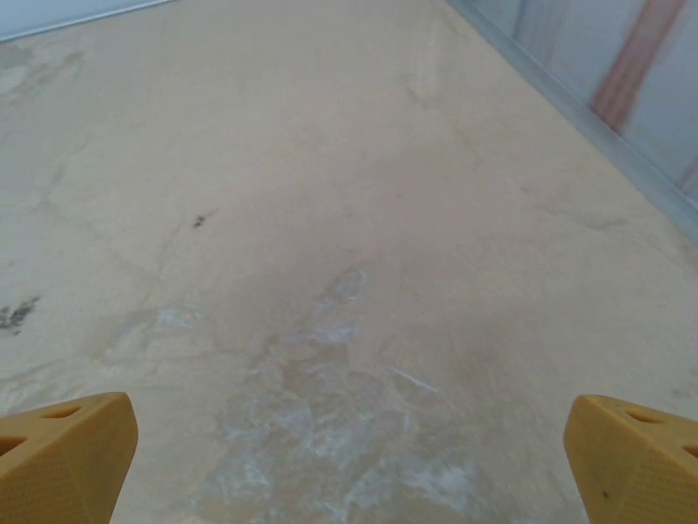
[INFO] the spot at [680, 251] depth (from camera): 201 millimetres
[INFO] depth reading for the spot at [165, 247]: 220 millimetres
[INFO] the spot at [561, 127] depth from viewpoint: 252 millimetres
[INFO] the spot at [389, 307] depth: 194 millimetres
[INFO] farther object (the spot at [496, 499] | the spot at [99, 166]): the spot at [99, 166]
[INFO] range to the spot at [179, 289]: 206 millimetres
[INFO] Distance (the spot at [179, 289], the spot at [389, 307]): 101 millimetres
